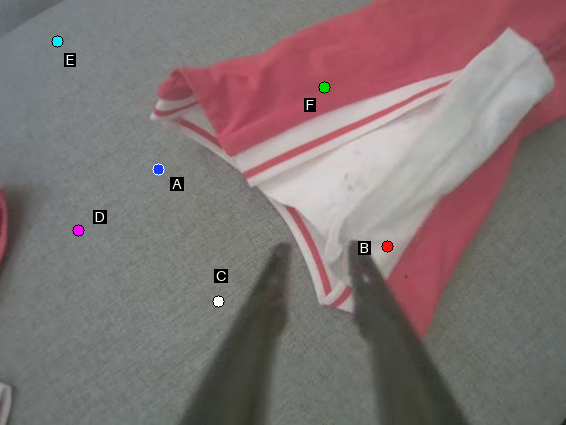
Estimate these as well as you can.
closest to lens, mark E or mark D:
mark D
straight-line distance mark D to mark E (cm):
16.9
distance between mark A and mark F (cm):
10.1
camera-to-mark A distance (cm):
17.1
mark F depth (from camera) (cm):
14.5
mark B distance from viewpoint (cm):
12.1
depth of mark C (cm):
14.3
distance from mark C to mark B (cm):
8.5
